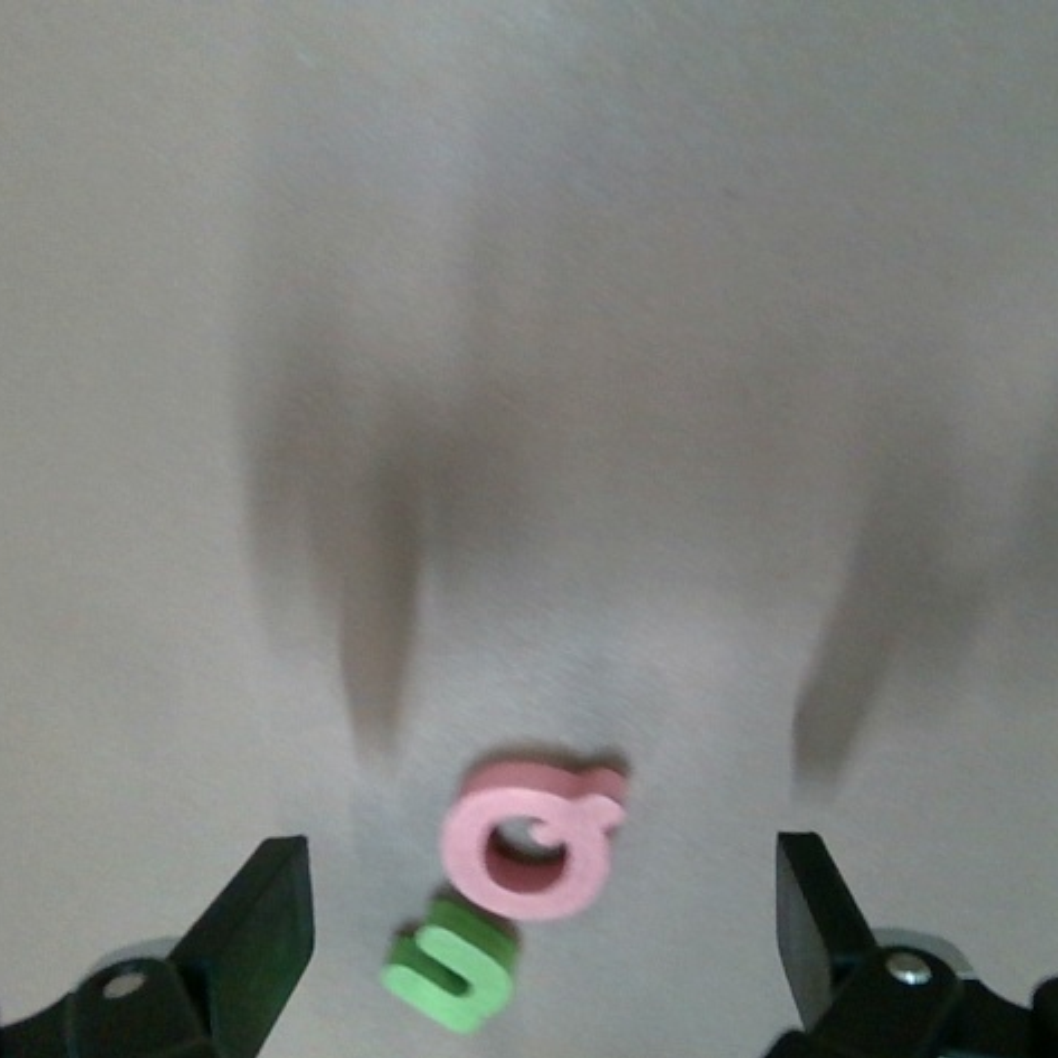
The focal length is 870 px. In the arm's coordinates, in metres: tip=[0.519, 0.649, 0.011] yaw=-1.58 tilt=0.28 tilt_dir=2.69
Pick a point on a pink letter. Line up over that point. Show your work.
Pink letter: at (573, 810)
Where the gripper would land: (549, 827)
Error right in the image ≈ 0.005 m
Error up in the image ≈ 0.005 m
Image right, in the arm's axes = (cos(yaw), sin(yaw)) = (cos(-1.58), sin(-1.58)) = (-0.009, -1.000)
Image up, in the arm's axes = (-sin(yaw), cos(yaw)) = (1.000, -0.009)
Move = error right × image right + error up × image up = 0.005 × (-0.009, -1.000) + 0.005 × (1.000, -0.009) = (0.005, -0.005) m
New position = tip + move = (0.519, 0.649) + (0.005, -0.005) = (0.524, 0.644) m
Distance to move = √(0.005² + (-0.005)²) = 0.007 m
Lined up already (within 0.02 m)? 0.007 < 0.02, so yes
